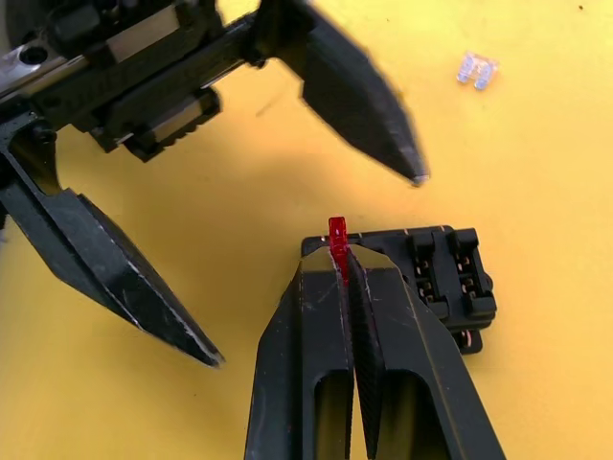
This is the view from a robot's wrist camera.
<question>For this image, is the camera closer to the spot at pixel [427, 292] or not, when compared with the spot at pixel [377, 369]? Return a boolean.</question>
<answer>false</answer>
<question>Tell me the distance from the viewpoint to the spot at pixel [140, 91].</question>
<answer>111 mm</answer>
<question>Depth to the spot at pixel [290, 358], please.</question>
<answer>63 mm</answer>
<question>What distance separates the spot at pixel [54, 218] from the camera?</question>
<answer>86 mm</answer>
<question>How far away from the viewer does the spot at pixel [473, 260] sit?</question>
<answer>136 mm</answer>
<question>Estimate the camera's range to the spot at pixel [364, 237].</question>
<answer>142 mm</answer>
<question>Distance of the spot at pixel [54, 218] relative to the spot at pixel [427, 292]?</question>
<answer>116 mm</answer>
